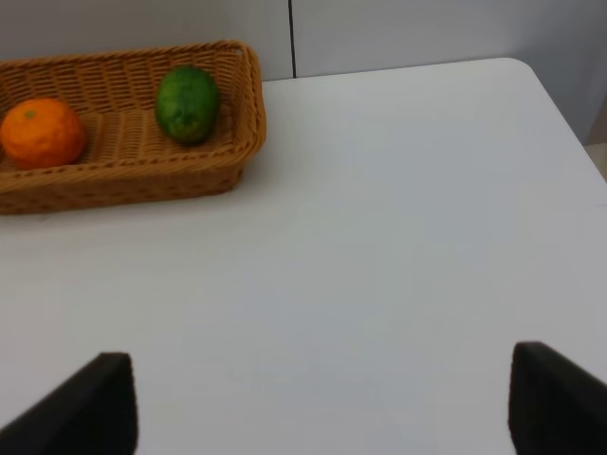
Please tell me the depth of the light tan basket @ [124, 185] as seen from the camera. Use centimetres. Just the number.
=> 47.3
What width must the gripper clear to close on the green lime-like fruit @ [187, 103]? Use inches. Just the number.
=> 2.2
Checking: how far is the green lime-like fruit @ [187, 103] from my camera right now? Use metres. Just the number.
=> 0.489
